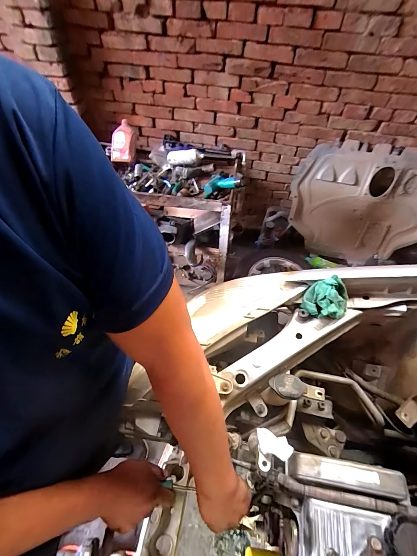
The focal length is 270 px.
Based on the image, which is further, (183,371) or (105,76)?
(105,76)

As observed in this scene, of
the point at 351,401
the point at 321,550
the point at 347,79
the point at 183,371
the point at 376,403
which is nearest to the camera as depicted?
the point at 183,371

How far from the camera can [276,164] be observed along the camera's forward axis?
165.6 cm

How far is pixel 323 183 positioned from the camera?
5.257ft

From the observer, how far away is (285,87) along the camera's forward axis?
4.286 ft

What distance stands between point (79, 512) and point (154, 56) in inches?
66.46

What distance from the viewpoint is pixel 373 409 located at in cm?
57.1

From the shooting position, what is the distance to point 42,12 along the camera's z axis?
1163 mm

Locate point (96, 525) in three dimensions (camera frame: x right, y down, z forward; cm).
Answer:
(-45.4, 100.4, 108.4)

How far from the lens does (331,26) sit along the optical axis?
3.777 feet

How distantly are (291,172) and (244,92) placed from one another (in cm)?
53.7

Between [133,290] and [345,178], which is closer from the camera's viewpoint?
[133,290]

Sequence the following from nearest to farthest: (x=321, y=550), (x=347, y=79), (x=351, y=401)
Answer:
1. (x=321, y=550)
2. (x=351, y=401)
3. (x=347, y=79)

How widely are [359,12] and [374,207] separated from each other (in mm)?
952

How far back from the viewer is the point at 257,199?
1.880 metres

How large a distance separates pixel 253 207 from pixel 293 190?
304 millimetres

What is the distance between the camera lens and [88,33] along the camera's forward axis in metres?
1.263

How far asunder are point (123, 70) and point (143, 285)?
1574 mm

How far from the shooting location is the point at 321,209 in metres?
1.701

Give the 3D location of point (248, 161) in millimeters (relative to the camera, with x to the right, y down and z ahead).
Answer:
(252, -731, 1684)

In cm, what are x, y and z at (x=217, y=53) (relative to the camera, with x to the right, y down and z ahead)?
(4.0, -104.2, 124.5)

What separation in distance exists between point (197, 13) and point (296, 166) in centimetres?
88.3

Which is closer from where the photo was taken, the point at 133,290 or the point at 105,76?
the point at 133,290
